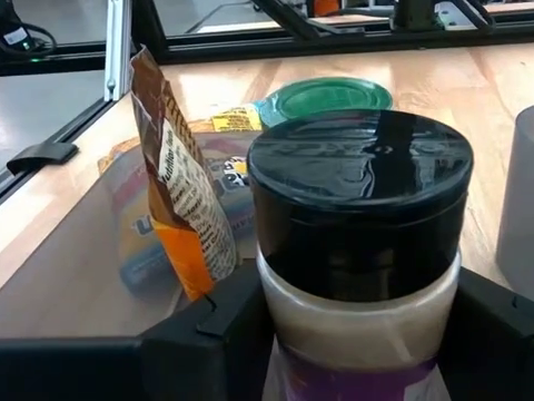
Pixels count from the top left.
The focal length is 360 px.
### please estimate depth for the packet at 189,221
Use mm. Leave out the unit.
116

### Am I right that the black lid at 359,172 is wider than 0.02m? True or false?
true

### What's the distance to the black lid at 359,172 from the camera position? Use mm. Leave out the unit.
64

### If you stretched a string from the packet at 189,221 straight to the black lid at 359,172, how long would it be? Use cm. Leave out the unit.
7.1

